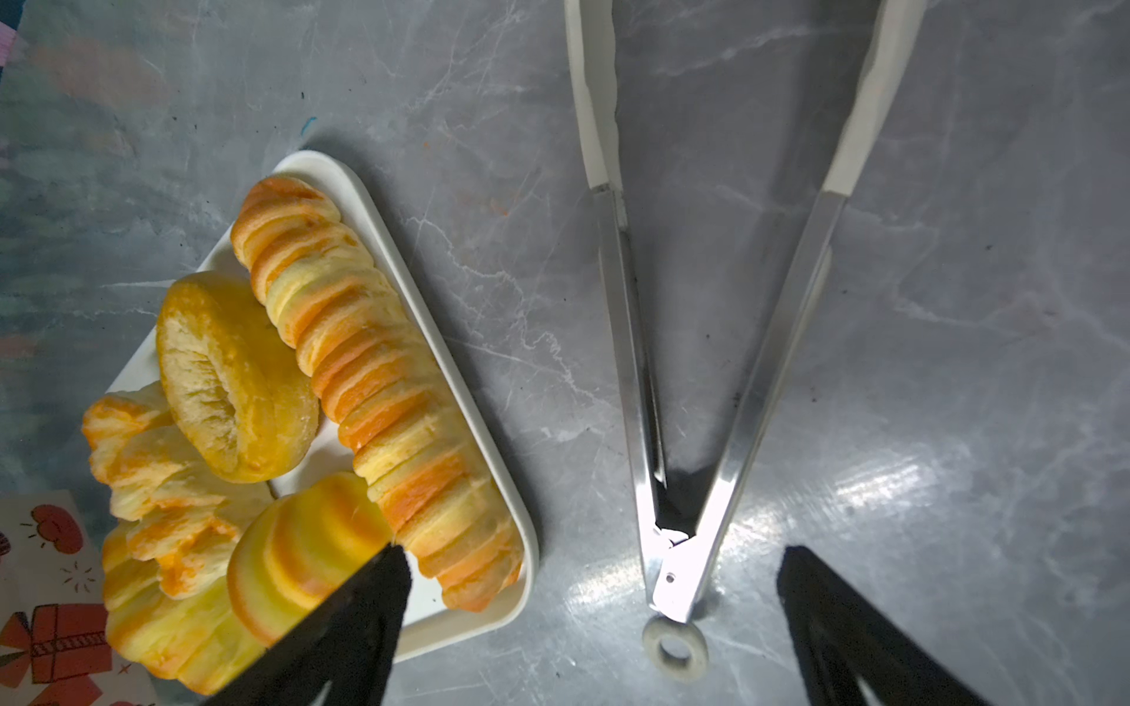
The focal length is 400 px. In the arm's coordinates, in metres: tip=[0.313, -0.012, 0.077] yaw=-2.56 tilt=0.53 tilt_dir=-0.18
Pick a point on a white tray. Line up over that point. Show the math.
White tray: at (437, 626)
Spot straight below the gripper: (638, 481)
Gap right in the picture: about -0.106 m
Gap up in the picture: about -0.094 m
Picture right, in the arm's axes = (cos(yaw), sin(yaw)) = (cos(-2.56), sin(-2.56)) = (-0.836, -0.549)
Picture up, in the arm's axes = (-sin(yaw), cos(yaw)) = (0.549, -0.836)
Move = gap right * picture right + gap up * picture up = -0.106 * (-0.836, -0.549) + (-0.094) * (0.549, -0.836) = (0.037, 0.137) m
New position = tip + move = (0.313, -0.012) + (0.037, 0.137) = (0.350, 0.125) m
Length of the move = sqrt(0.037^2 + 0.137^2) = 0.142 m
Lined up to begin with (within 0.02 m)? 0.142 >= 0.02, so no
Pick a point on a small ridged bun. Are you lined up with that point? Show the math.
Small ridged bun: at (233, 380)
Spot straight below the gripper: (638, 481)
Gap right in the picture: about -0.172 m
Gap up in the picture: about 0.027 m
Picture right, in the arm's axes = (cos(yaw), sin(yaw)) = (cos(-2.56), sin(-2.56)) = (-0.836, -0.549)
Picture up, in the arm's axes = (-sin(yaw), cos(yaw)) = (0.549, -0.836)
Move = gap right * picture right + gap up * picture up = -0.172 * (-0.836, -0.549) + 0.027 * (0.549, -0.836) = (0.159, 0.072) m
New position = tip + move = (0.313, -0.012) + (0.159, 0.072) = (0.472, 0.060) m
Length of the move = sqrt(0.159^2 + 0.072^2) = 0.175 m
Lined up (within 0.02 m)? 0.175 >= 0.02, so no
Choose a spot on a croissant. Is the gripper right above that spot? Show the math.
Croissant: at (335, 310)
Spot straight below the gripper: (638, 481)
Gap right in the picture: about -0.123 m
Gap up in the picture: about 0.056 m
Picture right, in the arm's axes = (cos(yaw), sin(yaw)) = (cos(-2.56), sin(-2.56)) = (-0.836, -0.549)
Picture up, in the arm's axes = (-sin(yaw), cos(yaw)) = (0.549, -0.836)
Move = gap right * picture right + gap up * picture up = -0.123 * (-0.836, -0.549) + 0.056 * (0.549, -0.836) = (0.134, 0.021) m
New position = tip + move = (0.313, -0.012) + (0.134, 0.021) = (0.447, 0.009) m
Length of the move = sqrt(0.134^2 + 0.021^2) = 0.136 m
Lined up (within 0.02 m)? 0.136 >= 0.02, so no
